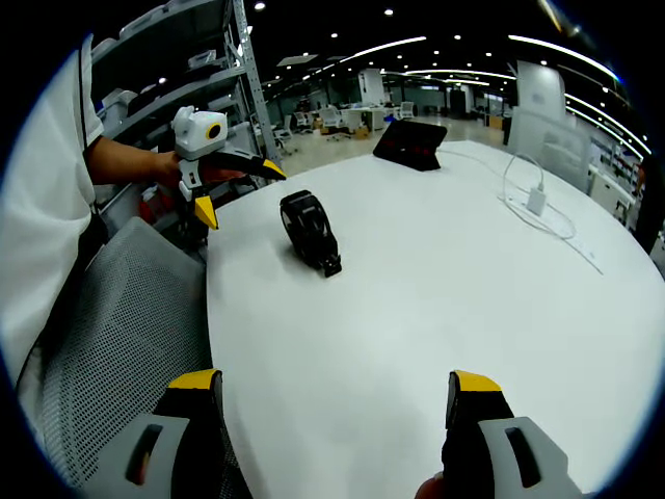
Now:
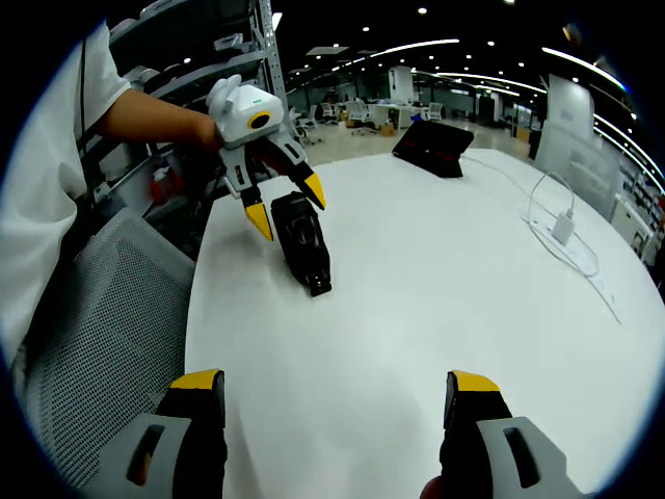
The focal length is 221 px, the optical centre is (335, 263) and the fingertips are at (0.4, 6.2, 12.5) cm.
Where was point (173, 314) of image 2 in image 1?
[188, 314]
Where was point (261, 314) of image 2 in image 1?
[273, 305]
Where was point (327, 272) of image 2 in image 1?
[336, 255]
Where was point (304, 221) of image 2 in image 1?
[314, 212]
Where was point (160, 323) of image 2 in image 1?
[176, 324]
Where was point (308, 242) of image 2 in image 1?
[319, 229]
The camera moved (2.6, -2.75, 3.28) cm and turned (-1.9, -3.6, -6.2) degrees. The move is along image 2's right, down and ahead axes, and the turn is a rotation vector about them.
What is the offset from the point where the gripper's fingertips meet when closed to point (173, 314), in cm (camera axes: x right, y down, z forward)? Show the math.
Same point in image 1: (188, 314)
Lens distortion: too large to triangulate
Depth ≈ 23.7 cm
Right of the camera ≈ -22.4 cm
Down from the camera ≈ 6.9 cm
From the fingertips = (right, down, depth) − fingertips = (-22.4, 6.9, 23.7) − (0.4, 6.2, 12.5) = (-22.8, 0.7, 11.2) cm
Between the fingers? no
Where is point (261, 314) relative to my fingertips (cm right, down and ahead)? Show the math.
Same point in image 1: (273, 305)
Lens distortion: too large to triangulate
Depth ≈ 22.0 cm
Right of the camera ≈ -7.9 cm
Down from the camera ≈ 5.4 cm
From the fingertips = (right, down, depth) − fingertips = (-7.9, 5.4, 22.0) − (0.4, 6.2, 12.5) = (-8.3, -0.8, 9.5) cm
Between the fingers? no
